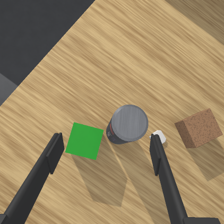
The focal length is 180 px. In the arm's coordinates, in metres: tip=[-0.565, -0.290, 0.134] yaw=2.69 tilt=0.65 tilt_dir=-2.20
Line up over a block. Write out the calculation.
Block: pixel (84, 140)
Spot straight below the gripper: (99, 146)
Gap right in the picture ≈ -0.028 m
Gap up in the picture ≈ 0.009 m
Picture right, in the arm's axes = (cos(yaw), sin(yaw)) = (cos(2.69), sin(2.69)) = (-0.900, 0.436)
Picture up, in the arm's axes = (-sin(yaw), cos(yaw)) = (-0.436, -0.900)
Move = gap right × picture right + gap up × picture up = -0.028 × (-0.900, 0.436) + 0.009 × (-0.436, -0.900) = (0.021, -0.020) m
Target = tip + move = (-0.565, -0.290) + (0.021, -0.020) = (-0.544, -0.310) m
Length of the move = √(0.021² + (-0.020)²) = 0.029 m
Lined up to begin with (within 0.02 m)? 0.029 ≥ 0.02, so no
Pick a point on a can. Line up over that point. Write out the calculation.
Can: pixel (127, 125)
Spot straight below the gripper: (99, 146)
Gap right in the picture ≈ 0.034 m
Gap up in the picture ≈ 0.028 m
Picture right, in the arm's axes = (cos(yaw), sin(yaw)) = (cos(2.69), sin(2.69)) = (-0.900, 0.436)
Picture up, in the arm's axes = (-sin(yaw), cos(yaw)) = (-0.436, -0.900)
Move = gap right × picture right + gap up × picture up = 0.034 × (-0.900, 0.436) + 0.028 × (-0.436, -0.900) = (-0.043, -0.010) m
Target = tip + move = (-0.565, -0.290) + (-0.043, -0.010) = (-0.608, -0.300) m
Length of the move = √((-0.043)² + (-0.010)²) = 0.044 m
Lined up to begin with (within 0.02 m)? 0.044 ≥ 0.02, so no
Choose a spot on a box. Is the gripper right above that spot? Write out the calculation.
Box: pixel (198, 129)
Spot straight below the gripper: (99, 146)
Gap right in the picture ≈ 0.197 m
Gap up in the picture ≈ 0.038 m
Picture right, in the arm's axes = (cos(yaw), sin(yaw)) = (cos(2.69), sin(2.69)) = (-0.900, 0.436)
Picture up, in the arm's axes = (-sin(yaw), cos(yaw)) = (-0.436, -0.900)
Move = gap right × picture right + gap up × picture up = 0.197 × (-0.900, 0.436) + 0.038 × (-0.436, -0.900) = (-0.194, 0.052) m
Target = tip + move = (-0.565, -0.290) + (-0.194, 0.052) = (-0.759, -0.238) m
Length of the move = √((-0.194)² + 0.052²) = 0.201 m
Lined up (within 0.02 m)? 0.201 ≥ 0.02, so no
